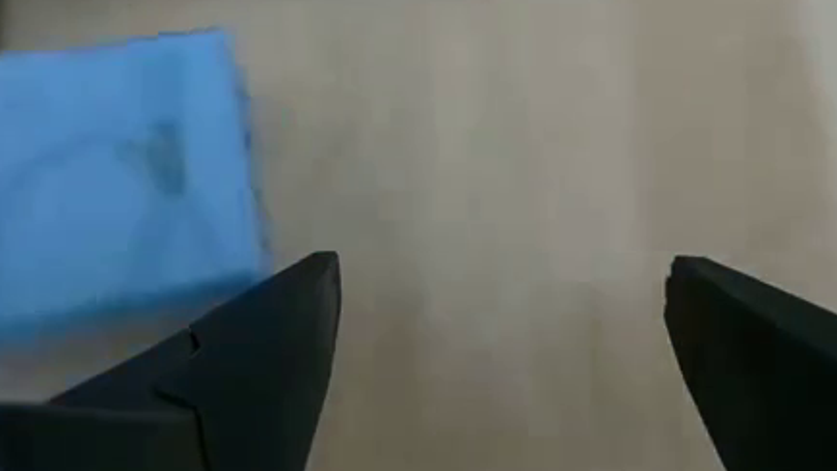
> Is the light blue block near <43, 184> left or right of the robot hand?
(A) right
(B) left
(B)
